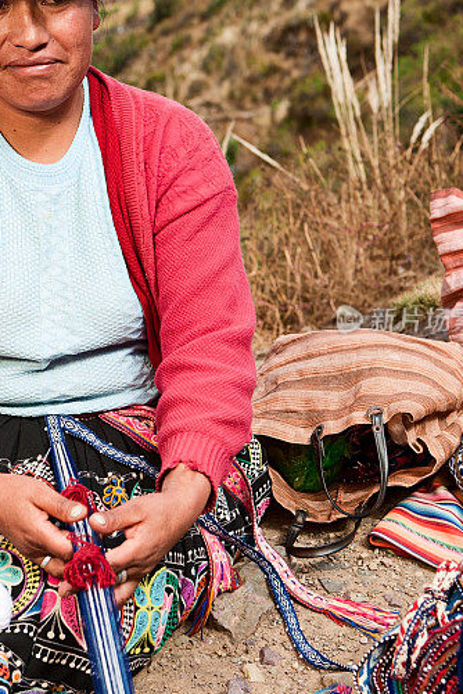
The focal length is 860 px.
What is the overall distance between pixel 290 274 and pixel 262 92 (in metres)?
19.4

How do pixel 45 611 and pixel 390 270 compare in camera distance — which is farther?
pixel 390 270

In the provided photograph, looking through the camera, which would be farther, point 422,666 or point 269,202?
point 269,202

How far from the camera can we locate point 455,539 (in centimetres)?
202

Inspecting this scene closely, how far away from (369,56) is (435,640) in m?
19.4

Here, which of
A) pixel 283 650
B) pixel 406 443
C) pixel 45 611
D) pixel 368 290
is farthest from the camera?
pixel 368 290

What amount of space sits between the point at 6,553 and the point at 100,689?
1.23 ft

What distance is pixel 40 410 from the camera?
5.36 feet

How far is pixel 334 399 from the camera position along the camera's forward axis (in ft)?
7.01

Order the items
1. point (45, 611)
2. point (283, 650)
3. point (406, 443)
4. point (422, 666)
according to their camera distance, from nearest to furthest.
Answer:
point (422, 666) < point (45, 611) < point (283, 650) < point (406, 443)

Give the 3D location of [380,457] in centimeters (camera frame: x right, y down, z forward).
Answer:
(34, 25, 200)

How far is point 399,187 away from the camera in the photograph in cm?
373

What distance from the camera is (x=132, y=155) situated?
5.18 ft

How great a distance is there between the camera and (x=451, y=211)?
2.76 metres

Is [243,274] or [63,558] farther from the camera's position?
[243,274]

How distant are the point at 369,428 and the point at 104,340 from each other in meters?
0.81

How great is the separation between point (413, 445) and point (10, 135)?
1175 mm

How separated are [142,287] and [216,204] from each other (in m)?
0.21

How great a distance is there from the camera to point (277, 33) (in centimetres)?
2277

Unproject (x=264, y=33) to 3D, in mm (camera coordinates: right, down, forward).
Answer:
(878, -8456, 23079)

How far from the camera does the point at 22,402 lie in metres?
1.63

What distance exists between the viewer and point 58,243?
62.1 inches

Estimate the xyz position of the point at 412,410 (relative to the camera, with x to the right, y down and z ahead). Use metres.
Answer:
(0.42, 0.15, 2.06)
